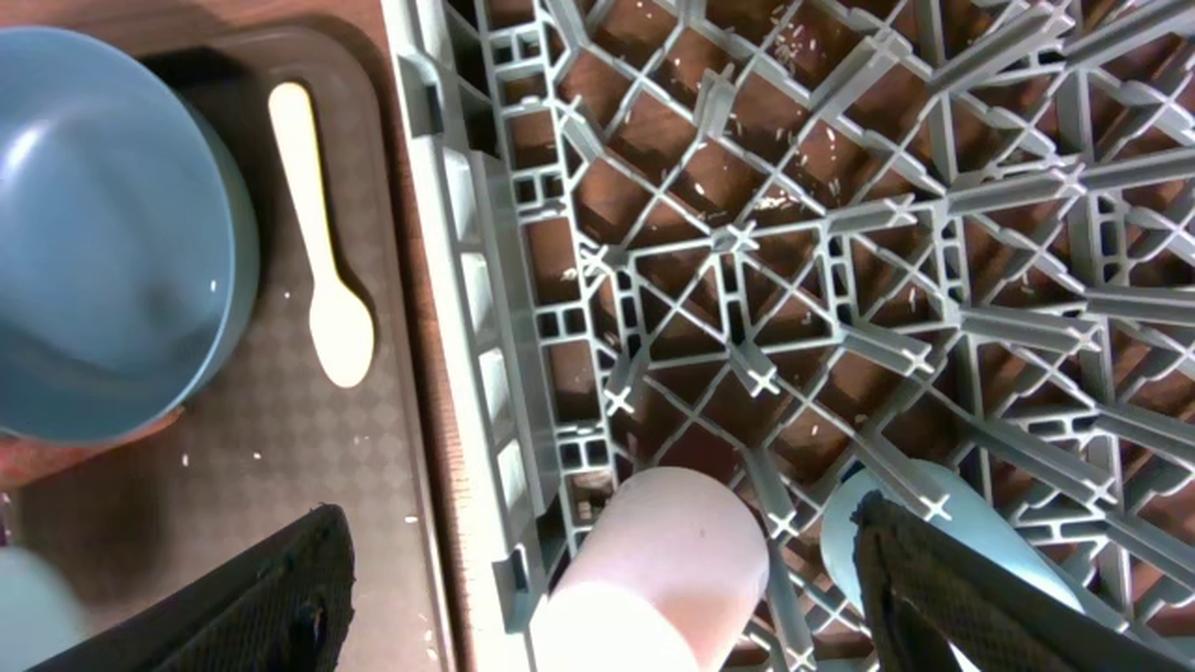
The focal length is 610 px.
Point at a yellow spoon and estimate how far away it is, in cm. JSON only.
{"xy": [342, 323], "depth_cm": 32.4}
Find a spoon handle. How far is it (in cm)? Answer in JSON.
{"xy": [292, 118], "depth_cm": 31.5}
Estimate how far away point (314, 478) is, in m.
0.343
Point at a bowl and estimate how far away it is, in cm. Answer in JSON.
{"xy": [131, 262], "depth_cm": 33.9}
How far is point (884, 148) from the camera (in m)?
0.268
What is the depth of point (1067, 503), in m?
0.280
